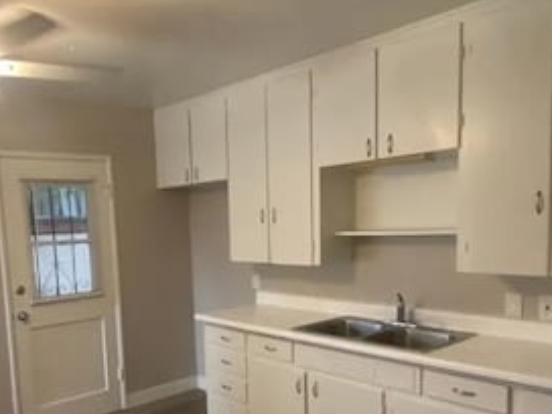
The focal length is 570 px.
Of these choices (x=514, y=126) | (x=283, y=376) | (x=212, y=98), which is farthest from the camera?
(x=212, y=98)

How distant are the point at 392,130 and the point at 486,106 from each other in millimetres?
483

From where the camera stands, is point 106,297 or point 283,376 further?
point 106,297

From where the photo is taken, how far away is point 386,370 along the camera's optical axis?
2850mm

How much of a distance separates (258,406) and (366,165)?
1.63 meters

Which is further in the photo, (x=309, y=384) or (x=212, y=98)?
(x=212, y=98)

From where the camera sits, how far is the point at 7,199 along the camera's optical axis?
3824 mm

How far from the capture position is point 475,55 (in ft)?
9.34

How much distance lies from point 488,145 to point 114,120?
2.83m

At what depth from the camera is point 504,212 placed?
8.99 ft

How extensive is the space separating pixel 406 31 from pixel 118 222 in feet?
8.32

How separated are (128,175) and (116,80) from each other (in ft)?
3.23

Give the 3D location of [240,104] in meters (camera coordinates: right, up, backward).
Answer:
(-0.27, 0.66, -3.96)

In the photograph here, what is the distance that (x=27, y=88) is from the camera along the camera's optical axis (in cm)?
379

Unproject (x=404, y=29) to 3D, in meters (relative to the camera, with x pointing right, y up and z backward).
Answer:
(0.62, 0.86, -3.11)

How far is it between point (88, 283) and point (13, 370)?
881mm

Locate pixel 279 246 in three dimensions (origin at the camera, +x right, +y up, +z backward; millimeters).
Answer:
(0, -278, -3722)

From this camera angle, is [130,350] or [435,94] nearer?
[435,94]

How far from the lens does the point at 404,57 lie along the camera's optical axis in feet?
10.2

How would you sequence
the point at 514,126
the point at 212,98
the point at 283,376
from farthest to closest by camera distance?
the point at 212,98, the point at 283,376, the point at 514,126

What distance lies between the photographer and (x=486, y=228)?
9.16 ft

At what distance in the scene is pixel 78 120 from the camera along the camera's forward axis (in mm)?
4253

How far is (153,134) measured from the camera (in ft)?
15.4
